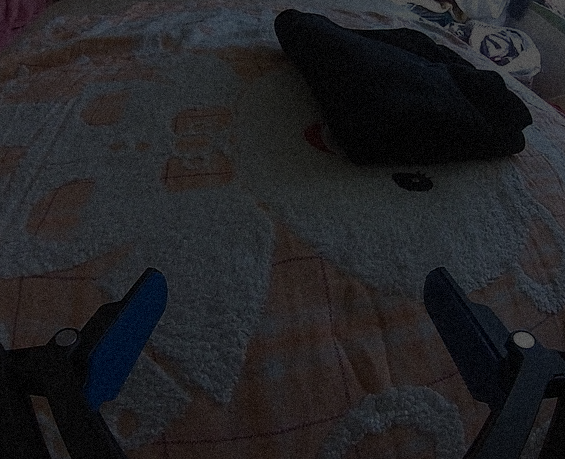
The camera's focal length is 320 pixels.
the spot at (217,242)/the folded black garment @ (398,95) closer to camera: The spot at (217,242).
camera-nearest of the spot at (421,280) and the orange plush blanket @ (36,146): The spot at (421,280).
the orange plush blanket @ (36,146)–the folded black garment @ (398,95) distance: 283 mm.
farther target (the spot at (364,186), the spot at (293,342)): The spot at (364,186).
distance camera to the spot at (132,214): 166 mm.
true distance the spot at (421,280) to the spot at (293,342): 78 mm.
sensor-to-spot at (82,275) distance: 135 mm.
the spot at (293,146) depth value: 227 mm.
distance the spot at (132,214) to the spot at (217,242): 54 mm.
